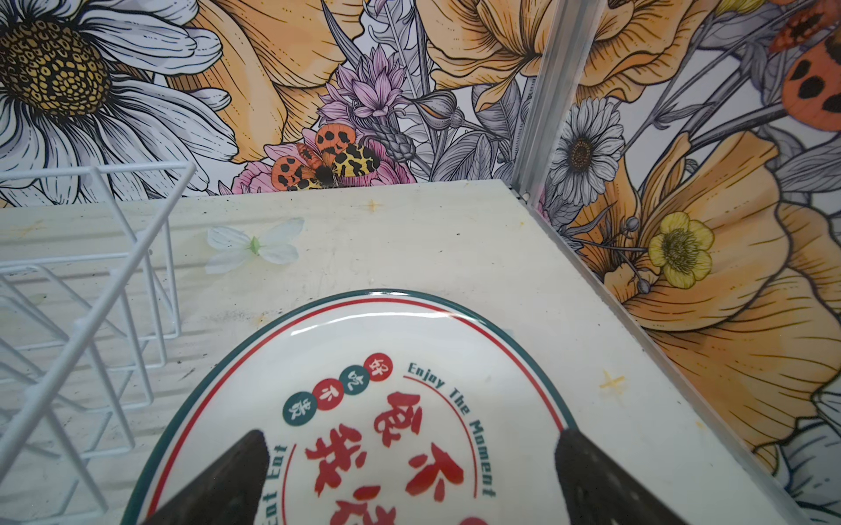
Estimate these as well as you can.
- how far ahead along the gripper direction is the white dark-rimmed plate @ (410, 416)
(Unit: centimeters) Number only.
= 5.3
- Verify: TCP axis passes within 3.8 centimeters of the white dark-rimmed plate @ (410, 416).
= No
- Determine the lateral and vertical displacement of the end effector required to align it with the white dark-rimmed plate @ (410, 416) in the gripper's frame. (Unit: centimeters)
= 0.1 to the right, 5.1 down
